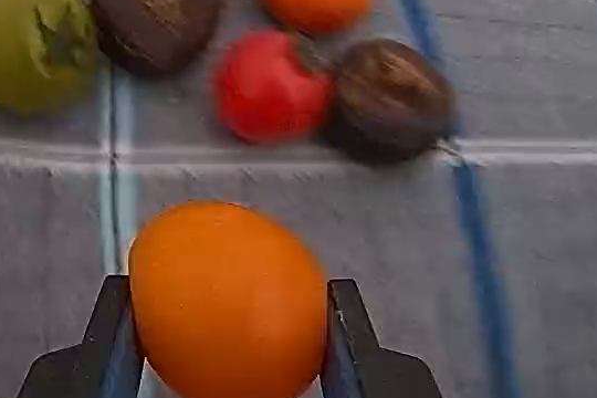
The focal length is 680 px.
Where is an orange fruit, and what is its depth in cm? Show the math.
Position in the image: (226, 291)
Edge pixels: (133, 309), (326, 309)
Size in the image = 326 - 133 = 193 px
Actual size ≈ 3.1 cm
Distance from the camera = focal length * actual size / size in the image = 680 * 3.1 / 193 = 10.9 cm
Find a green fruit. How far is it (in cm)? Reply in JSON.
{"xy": [30, 42], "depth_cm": 16.8}
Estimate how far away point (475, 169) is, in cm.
20.1
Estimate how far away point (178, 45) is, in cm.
19.0
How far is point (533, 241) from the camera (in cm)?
19.1
